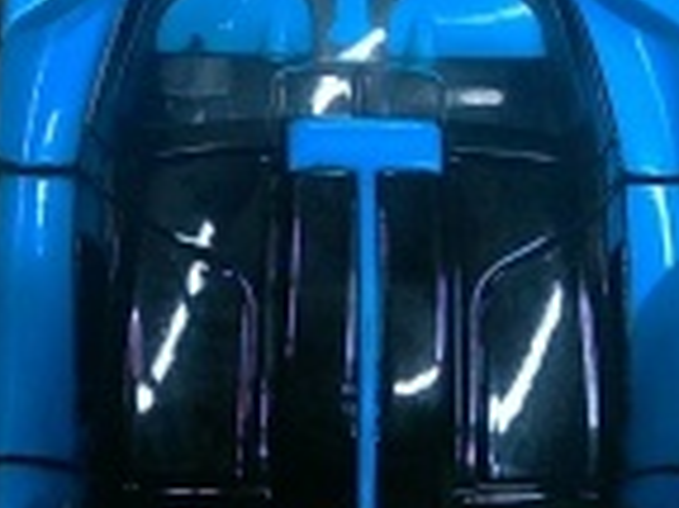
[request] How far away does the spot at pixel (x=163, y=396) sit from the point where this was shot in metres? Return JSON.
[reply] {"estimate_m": 0.075}
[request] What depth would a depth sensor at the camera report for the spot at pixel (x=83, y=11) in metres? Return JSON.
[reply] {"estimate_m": 0.078}
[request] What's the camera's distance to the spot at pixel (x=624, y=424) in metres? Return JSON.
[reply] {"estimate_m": 0.081}
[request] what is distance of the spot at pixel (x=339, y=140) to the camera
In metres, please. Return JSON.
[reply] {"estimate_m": 0.074}
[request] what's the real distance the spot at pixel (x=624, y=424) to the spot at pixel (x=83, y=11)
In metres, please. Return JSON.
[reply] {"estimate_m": 0.052}
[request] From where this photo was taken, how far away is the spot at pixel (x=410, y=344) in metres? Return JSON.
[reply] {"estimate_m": 0.075}
